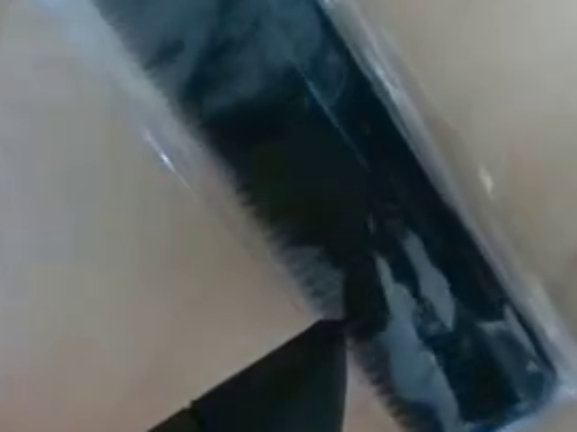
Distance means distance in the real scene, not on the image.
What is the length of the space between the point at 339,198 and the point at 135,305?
0.131ft

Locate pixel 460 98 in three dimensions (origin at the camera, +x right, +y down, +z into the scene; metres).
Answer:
(0.027, -0.018, 0.105)

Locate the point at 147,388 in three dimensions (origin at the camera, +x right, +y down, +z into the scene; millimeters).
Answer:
(-24, 30, 128)

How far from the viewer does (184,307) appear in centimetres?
12.3

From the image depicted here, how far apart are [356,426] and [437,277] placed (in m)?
0.032

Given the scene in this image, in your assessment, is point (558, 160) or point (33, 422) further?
point (33, 422)

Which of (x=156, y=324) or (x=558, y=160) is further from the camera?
(x=156, y=324)

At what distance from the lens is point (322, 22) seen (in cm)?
10.6

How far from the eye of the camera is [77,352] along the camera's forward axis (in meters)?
0.129

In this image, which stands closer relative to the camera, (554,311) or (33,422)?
(554,311)

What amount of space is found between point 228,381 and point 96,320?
0.164 ft

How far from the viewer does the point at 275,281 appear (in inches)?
4.67

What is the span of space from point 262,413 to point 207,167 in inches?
2.01

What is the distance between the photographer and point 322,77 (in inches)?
4.24

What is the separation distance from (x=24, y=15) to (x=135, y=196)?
1.22 inches

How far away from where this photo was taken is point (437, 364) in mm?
117

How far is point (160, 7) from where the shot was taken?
0.361 feet

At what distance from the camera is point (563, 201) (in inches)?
4.18

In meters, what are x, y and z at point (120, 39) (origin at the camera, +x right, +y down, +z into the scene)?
(-0.024, -0.027, 0.113)

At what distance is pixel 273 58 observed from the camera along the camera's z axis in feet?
0.356

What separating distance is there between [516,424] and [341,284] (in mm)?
41
